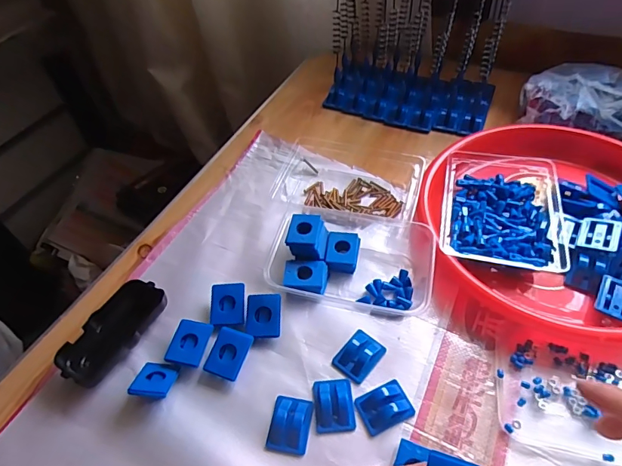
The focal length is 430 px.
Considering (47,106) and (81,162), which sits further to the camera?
(81,162)

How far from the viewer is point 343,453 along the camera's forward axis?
1.184ft

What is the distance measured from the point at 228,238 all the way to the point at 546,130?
0.428 meters

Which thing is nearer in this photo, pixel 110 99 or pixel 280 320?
pixel 280 320

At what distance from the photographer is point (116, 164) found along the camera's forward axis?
3.837ft

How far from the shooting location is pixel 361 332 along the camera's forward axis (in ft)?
1.397

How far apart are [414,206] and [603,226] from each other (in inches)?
7.80

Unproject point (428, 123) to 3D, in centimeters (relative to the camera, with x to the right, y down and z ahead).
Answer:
(17.2, -16.1, 63.1)

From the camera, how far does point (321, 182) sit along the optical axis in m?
0.571

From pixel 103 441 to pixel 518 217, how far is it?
1.563 feet

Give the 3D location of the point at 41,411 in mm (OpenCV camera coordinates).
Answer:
(-244, 162, 390)

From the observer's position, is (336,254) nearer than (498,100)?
Yes

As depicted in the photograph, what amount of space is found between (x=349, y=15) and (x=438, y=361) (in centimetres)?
48.4

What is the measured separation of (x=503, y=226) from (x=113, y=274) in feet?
1.447

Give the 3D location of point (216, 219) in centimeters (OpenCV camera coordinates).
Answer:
(-11.9, -1.7, 54.0)

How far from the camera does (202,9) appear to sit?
0.842 meters

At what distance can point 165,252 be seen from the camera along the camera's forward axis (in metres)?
0.504

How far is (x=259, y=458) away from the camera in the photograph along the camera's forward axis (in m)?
0.360

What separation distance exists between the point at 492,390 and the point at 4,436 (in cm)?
43.6

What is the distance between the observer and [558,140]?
21.82 inches

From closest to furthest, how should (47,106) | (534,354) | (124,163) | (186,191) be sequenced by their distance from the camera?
(534,354), (186,191), (47,106), (124,163)

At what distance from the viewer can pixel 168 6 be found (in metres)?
0.850

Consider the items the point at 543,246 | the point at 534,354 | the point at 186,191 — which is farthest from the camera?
the point at 186,191
